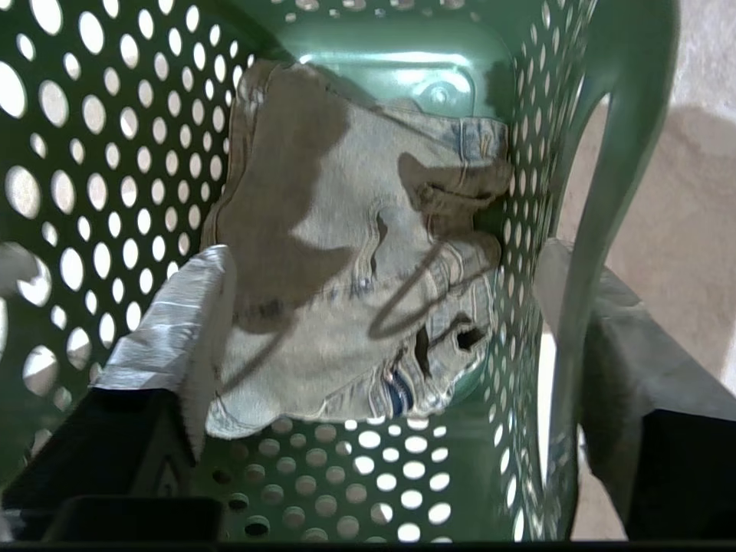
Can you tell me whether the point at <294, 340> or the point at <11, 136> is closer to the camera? the point at <11, 136>
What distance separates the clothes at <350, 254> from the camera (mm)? 370 mm
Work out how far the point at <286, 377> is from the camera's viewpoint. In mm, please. 327 mm
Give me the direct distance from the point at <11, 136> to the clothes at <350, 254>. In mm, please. 236 mm
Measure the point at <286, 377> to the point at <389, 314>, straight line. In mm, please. 88 mm
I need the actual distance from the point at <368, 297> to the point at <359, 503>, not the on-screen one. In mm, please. 141 mm
